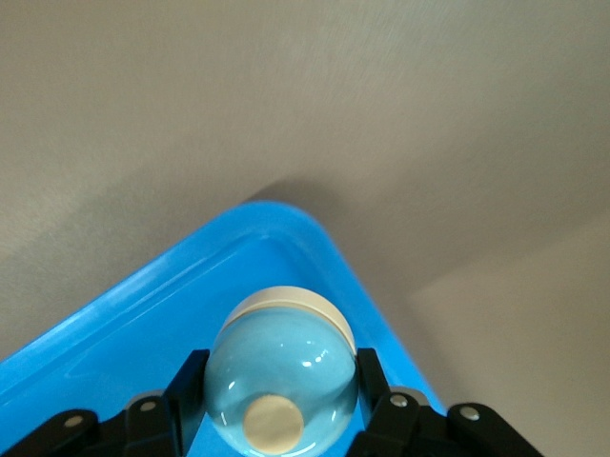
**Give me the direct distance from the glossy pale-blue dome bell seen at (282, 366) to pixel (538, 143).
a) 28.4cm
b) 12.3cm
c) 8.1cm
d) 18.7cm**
d)

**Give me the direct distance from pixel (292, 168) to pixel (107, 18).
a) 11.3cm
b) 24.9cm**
a)

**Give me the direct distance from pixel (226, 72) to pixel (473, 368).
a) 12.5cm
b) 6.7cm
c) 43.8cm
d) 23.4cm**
d)

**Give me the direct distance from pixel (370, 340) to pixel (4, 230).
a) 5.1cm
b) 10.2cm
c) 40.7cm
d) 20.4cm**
d)

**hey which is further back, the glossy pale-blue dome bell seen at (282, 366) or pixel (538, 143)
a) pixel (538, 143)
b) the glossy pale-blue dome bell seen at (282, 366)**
a)

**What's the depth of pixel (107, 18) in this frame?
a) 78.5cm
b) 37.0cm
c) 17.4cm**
c)

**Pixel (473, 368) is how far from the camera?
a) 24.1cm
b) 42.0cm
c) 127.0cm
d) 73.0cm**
a)

